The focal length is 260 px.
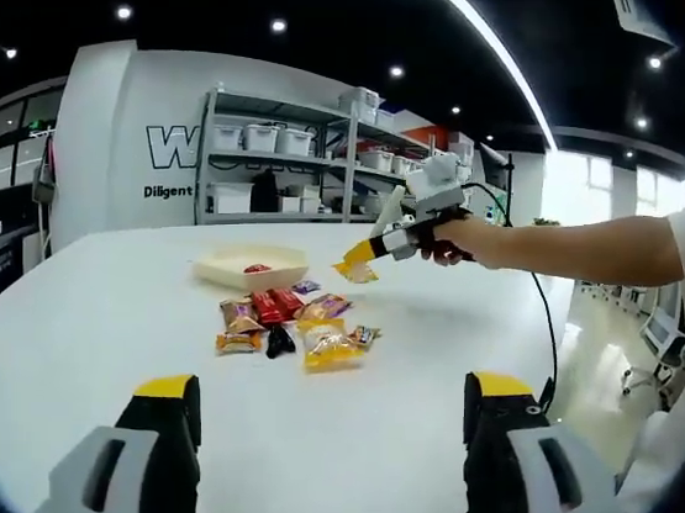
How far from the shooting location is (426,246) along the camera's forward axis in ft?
1.13

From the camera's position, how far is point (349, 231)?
1.15 metres

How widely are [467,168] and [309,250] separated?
14.621 ft

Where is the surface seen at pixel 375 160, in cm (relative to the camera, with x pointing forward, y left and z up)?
(286.5, -39.1, 110.7)

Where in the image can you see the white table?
(80,338)

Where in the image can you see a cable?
[553,342]

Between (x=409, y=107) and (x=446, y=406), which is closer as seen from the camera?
(x=446, y=406)

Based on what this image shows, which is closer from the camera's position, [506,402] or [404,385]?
[506,402]

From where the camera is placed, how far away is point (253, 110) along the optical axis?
2.31 meters

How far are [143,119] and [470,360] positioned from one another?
298.6 centimetres

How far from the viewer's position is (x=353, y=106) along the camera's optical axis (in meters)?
2.55

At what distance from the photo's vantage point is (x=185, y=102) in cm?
199.9

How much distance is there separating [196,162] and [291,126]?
3.882 ft

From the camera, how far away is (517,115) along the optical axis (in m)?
3.35

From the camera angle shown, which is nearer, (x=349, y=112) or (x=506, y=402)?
(x=506, y=402)

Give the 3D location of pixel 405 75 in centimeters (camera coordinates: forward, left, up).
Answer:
(304.3, -93.7, 262.5)

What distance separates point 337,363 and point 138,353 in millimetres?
195

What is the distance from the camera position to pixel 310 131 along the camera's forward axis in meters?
2.97

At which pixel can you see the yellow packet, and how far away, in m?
[358, 269], 0.360 m

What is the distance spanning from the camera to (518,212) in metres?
4.10

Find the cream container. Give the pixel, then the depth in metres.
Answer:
(248, 276), 0.345 metres
